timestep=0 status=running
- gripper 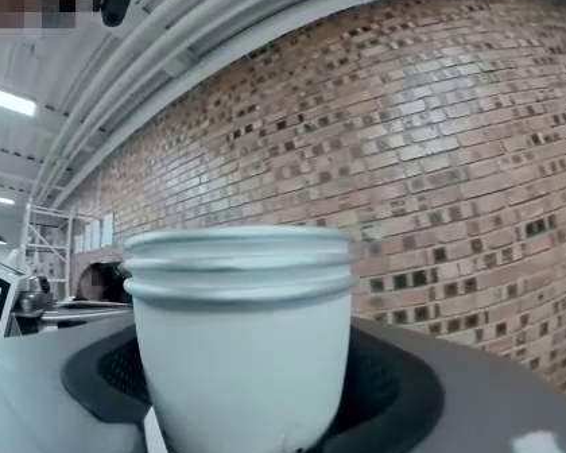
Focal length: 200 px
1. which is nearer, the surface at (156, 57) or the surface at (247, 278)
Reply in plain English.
Of the surface at (156, 57) and the surface at (247, 278), the lower depth value goes to the surface at (247, 278).
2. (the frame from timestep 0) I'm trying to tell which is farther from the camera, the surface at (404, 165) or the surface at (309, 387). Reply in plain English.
As for the surface at (404, 165) and the surface at (309, 387), the farther away is the surface at (404, 165).
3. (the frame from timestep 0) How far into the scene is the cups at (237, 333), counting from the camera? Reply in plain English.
The depth at the cups at (237, 333) is 57 mm.
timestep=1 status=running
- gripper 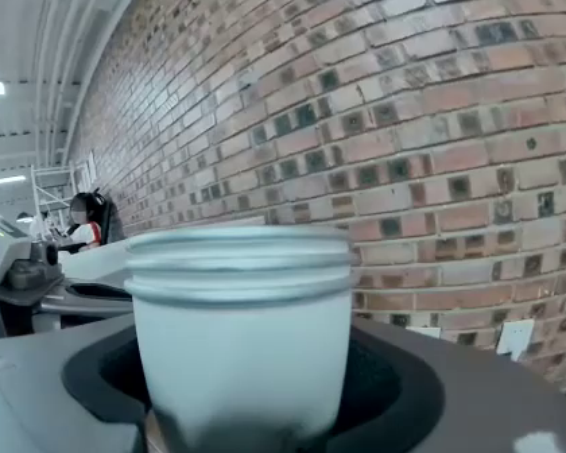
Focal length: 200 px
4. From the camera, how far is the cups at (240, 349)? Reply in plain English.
Seen from the camera, the cups at (240, 349) lie at a depth of 48 mm.
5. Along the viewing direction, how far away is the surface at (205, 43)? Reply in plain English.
In this image, the depth of the surface at (205, 43) is roughly 504 mm.
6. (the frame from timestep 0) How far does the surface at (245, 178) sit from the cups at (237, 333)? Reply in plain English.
Straight-line distance, the cups at (237, 333) to the surface at (245, 178): 869 mm.
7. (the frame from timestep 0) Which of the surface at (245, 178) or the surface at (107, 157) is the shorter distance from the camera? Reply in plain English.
From the camera's viewpoint, the closer of the surface at (245, 178) and the surface at (107, 157) is the surface at (245, 178).
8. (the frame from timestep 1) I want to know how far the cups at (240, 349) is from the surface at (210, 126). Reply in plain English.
The vector from the cups at (240, 349) to the surface at (210, 126) has a length of 677 mm.
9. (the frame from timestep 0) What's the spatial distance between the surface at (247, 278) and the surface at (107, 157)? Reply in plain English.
Measured point to point, the surface at (247, 278) and the surface at (107, 157) are 2456 mm apart.
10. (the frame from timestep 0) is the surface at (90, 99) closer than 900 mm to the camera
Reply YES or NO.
NO.
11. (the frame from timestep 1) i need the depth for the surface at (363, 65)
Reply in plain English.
The camera sees the surface at (363, 65) at a depth of 355 mm.
